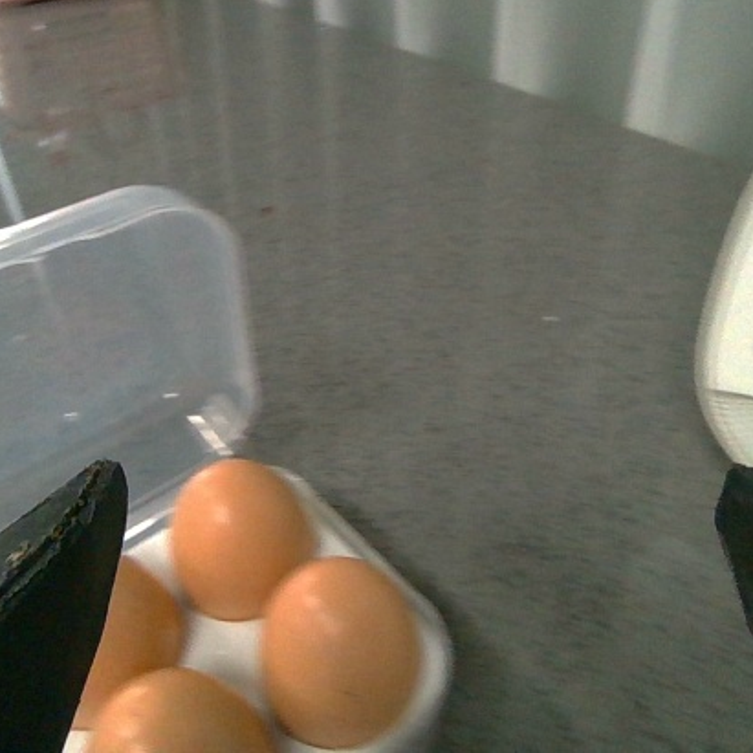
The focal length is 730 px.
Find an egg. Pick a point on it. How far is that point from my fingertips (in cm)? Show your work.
Where the fingertips would meet: at (408, 486), depth ≈ 10.0 cm
Egg: at (339, 643), depth ≈ 17.2 cm
Forward = object depth - fingertip depth = 17.2 - 10.0 = 7.2 cm
Right of the fingertips ≈ -1.1 cm
Down from the fingertips ≈ 5.4 cm
Total distance = √(forward² + right² + down²) = √(7.2² + (-1.1)² + 5.4²) = 9.1 cm
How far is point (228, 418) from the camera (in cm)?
24.3
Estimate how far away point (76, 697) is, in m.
0.089
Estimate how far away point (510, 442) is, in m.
0.298
